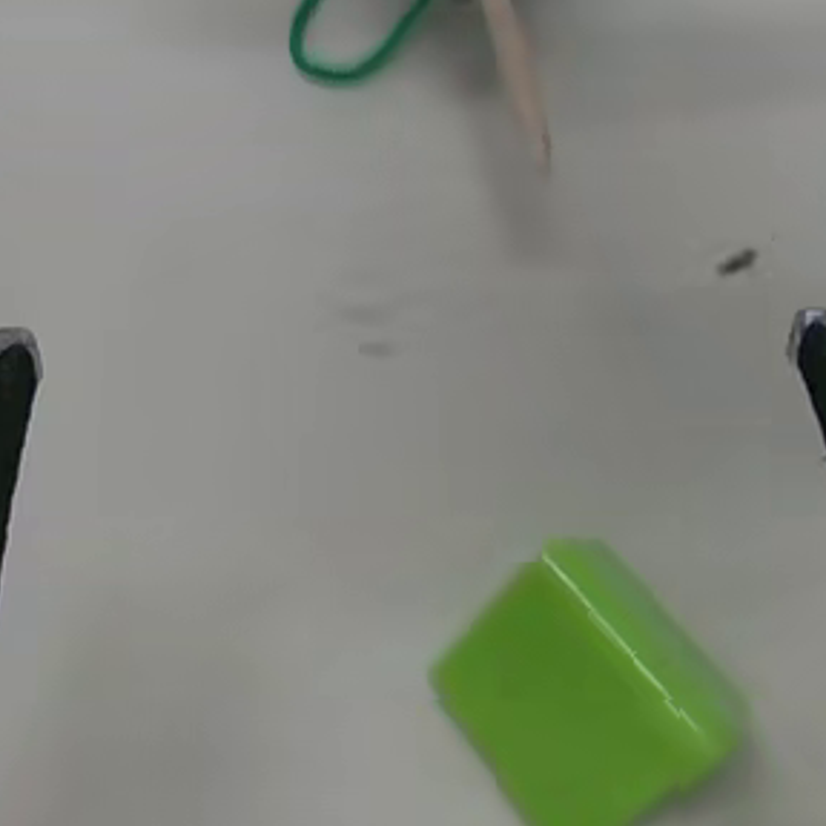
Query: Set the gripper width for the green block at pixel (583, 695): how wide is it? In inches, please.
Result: 1.1 in
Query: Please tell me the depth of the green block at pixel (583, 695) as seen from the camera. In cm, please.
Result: 12.9 cm
